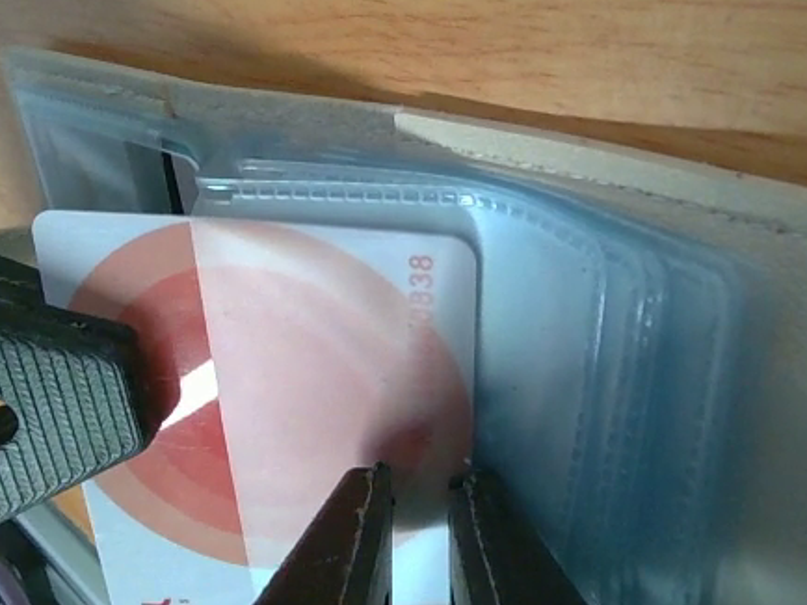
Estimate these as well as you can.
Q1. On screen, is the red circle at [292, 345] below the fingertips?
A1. No

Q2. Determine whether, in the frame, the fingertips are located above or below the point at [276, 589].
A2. Above

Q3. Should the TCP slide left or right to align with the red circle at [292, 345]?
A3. Left

